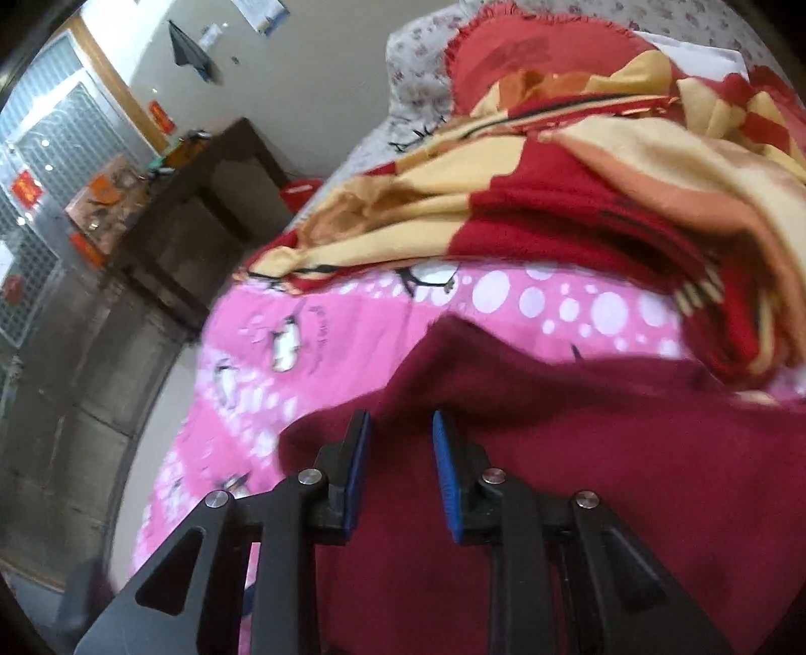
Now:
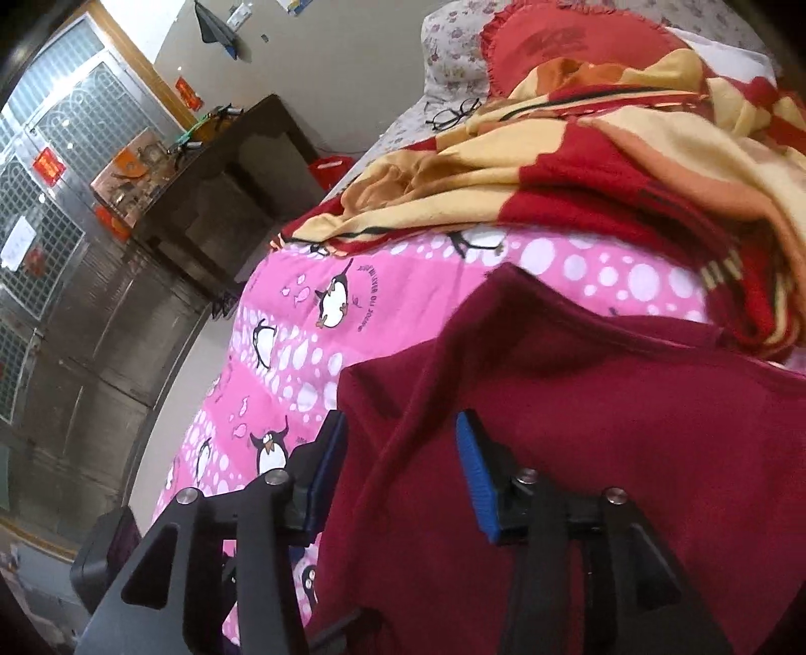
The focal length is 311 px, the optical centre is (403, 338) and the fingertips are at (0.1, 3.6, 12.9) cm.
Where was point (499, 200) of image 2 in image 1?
[450, 231]
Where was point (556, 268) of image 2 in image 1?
[511, 304]
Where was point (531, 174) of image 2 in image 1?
[482, 201]
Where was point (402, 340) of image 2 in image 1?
[351, 387]
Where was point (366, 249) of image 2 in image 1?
[319, 288]
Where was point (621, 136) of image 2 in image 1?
[584, 149]
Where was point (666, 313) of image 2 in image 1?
[635, 346]
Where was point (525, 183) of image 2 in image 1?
[477, 210]
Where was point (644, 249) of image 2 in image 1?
[609, 275]
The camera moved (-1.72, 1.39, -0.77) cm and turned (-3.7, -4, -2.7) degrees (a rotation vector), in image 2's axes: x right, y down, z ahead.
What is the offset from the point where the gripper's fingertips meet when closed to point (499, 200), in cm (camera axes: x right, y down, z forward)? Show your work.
Same point in image 1: (450, 231)
Lens distortion: too large to triangulate
Estimated depth ≈ 16.6 cm
Right of the camera ≈ 5.7 cm
Down from the camera ≈ -8.2 cm
Offset = (right, down, depth) - fingertips = (5.7, -8.2, 16.6) - (0.1, 3.6, 12.9) = (5.6, -11.8, 3.7) cm
Between the fingers? no
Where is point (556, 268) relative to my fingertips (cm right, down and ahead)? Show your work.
Same point in image 1: (511, 304)
Lens distortion: too large to triangulate
Estimated depth ≈ 14.9 cm
Right of the camera ≈ 8.1 cm
Down from the camera ≈ -3.8 cm
Offset = (right, down, depth) - fingertips = (8.1, -3.8, 14.9) - (0.1, 3.6, 12.9) = (8.0, -7.4, 2.0) cm
Between the fingers? no
